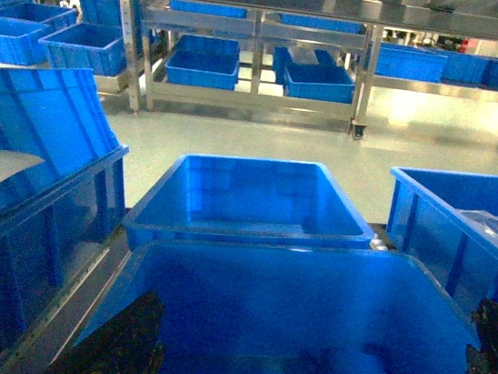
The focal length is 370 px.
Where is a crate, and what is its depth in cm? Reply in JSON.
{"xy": [208, 197], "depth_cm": 86.0}
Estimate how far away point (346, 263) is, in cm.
43.8
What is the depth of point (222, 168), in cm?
84.0
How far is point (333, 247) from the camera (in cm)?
43.9
